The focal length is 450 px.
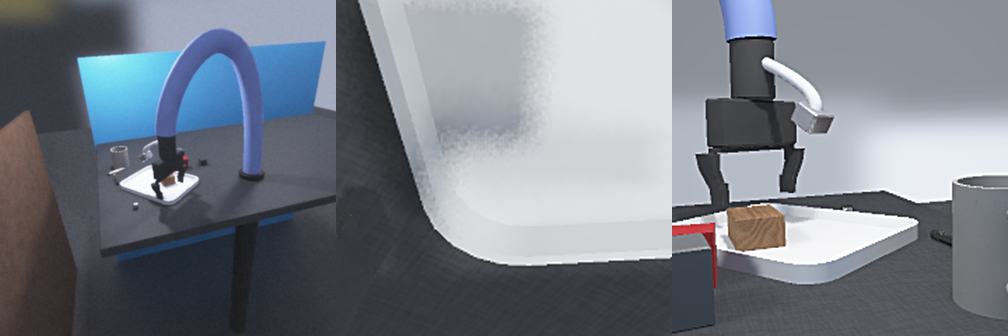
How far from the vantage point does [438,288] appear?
195mm

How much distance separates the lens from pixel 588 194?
5.92 inches

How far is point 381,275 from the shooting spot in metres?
0.19

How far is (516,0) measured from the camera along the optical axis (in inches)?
4.41

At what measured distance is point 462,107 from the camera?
135mm

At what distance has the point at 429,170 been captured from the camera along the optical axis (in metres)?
0.14
